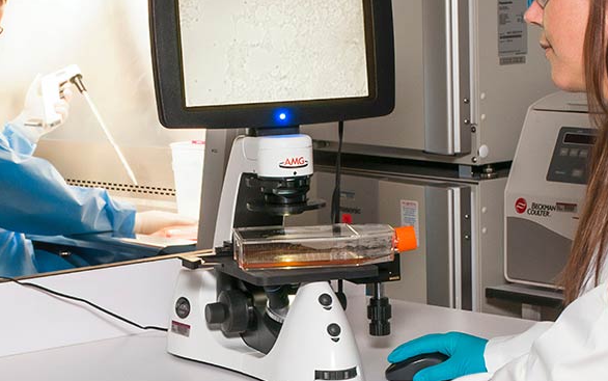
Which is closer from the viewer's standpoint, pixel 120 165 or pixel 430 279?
pixel 430 279

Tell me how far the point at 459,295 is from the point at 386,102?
73cm

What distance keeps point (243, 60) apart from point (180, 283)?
354 millimetres

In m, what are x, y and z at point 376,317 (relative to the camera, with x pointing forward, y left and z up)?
(2.04, -0.11, -0.19)

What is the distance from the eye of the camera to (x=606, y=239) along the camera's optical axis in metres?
1.51

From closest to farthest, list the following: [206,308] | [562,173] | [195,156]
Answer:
[206,308] < [562,173] < [195,156]

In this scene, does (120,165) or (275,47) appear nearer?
(275,47)

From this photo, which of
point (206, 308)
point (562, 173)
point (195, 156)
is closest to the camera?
point (206, 308)

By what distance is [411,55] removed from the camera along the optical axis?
2.69m

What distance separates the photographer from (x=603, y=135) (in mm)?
1644

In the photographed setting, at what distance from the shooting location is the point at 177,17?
6.54ft

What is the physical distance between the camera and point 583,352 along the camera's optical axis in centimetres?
146

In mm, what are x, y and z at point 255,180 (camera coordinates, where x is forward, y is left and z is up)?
(2007, 72, 15)

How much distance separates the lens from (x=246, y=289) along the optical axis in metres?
2.00

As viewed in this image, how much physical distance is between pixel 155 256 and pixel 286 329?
569 millimetres

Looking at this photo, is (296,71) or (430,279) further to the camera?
(430,279)

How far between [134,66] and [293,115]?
140cm

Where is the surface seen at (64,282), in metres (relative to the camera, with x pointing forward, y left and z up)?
(2.19, 0.39, -0.15)

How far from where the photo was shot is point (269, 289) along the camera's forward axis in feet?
6.51

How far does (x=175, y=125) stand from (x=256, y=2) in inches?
9.0

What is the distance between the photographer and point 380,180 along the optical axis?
2.82 metres

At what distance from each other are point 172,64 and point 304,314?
418 mm

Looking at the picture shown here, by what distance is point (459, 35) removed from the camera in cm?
262
